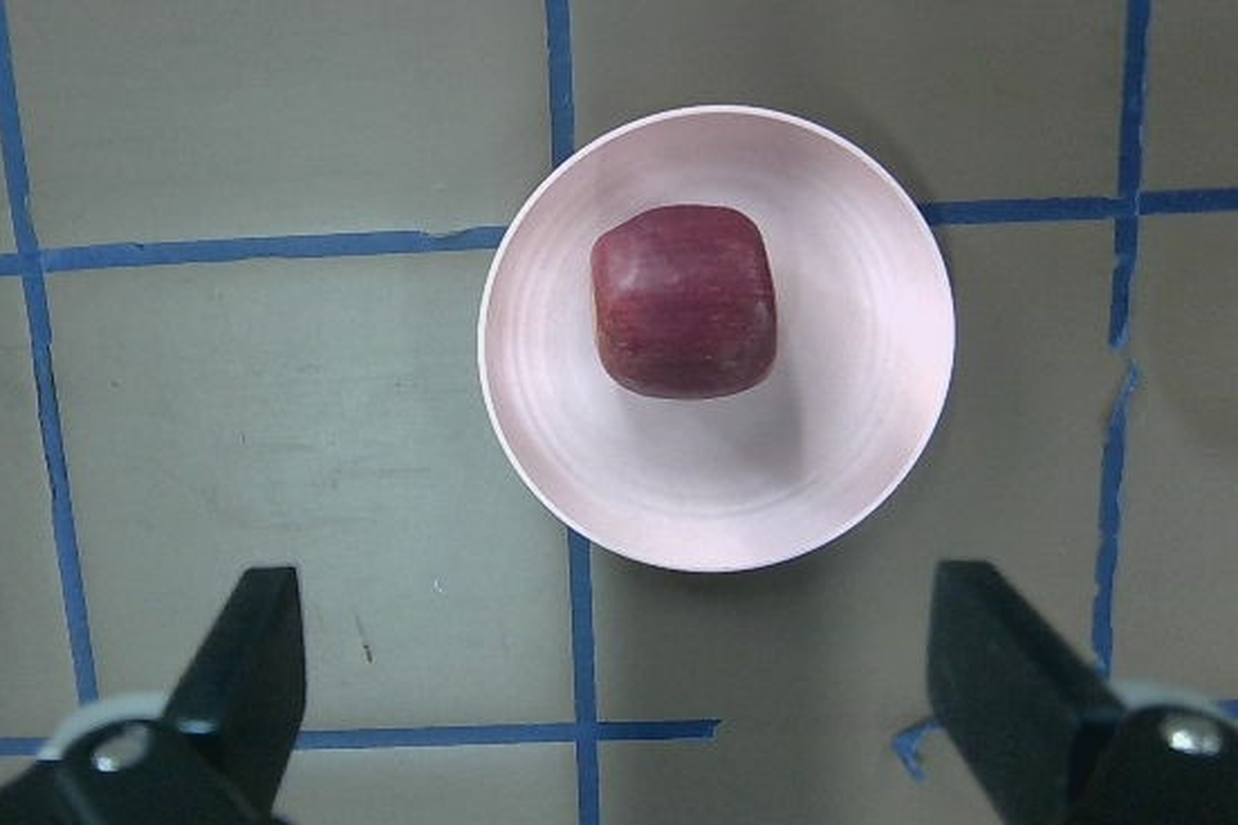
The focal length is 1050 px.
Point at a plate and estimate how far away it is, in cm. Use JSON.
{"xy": [747, 480], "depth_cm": 46.5}
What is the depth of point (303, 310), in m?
0.466
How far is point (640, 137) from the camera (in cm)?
42.5
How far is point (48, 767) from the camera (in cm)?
9.9
